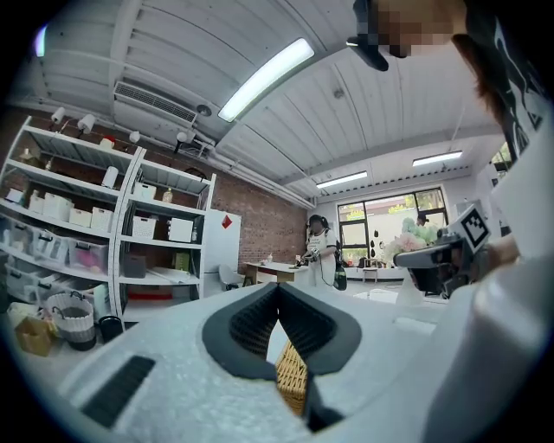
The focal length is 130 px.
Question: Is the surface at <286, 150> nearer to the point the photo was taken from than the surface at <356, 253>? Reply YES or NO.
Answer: YES

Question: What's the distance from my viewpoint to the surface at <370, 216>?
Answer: 12.7 ft or so.

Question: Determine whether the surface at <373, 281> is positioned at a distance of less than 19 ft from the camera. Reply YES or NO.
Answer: YES

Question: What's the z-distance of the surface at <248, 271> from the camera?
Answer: I'd say 8.0 ft.

